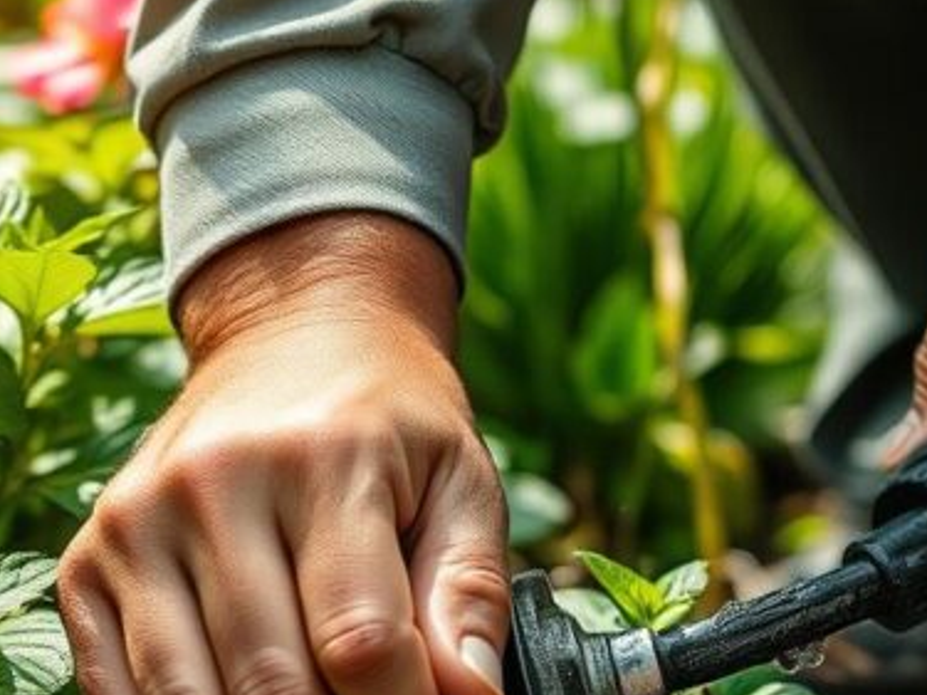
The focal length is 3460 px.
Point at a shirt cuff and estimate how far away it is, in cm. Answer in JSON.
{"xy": [312, 149], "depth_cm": 99.4}
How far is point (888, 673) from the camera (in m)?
1.303
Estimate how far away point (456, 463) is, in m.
0.936
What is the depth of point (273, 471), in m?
0.905
